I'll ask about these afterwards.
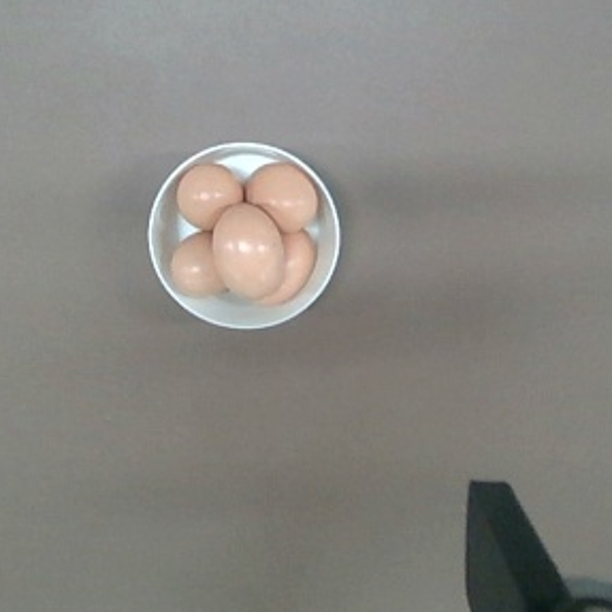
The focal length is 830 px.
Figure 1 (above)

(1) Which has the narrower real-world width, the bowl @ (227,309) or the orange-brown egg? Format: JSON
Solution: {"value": "orange-brown egg"}
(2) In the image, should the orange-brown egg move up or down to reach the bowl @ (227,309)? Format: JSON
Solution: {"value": "down"}
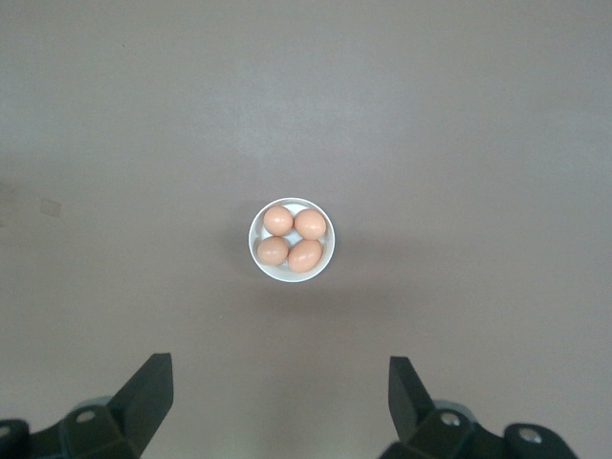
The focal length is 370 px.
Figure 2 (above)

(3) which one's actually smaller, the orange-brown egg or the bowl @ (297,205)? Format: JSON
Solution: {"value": "orange-brown egg"}
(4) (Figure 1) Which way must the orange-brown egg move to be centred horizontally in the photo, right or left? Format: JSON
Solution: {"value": "right"}
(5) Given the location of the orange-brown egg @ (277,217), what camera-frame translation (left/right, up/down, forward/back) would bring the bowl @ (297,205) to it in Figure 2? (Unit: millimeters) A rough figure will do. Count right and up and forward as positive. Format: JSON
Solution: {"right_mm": -25, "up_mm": -19, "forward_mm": -36}
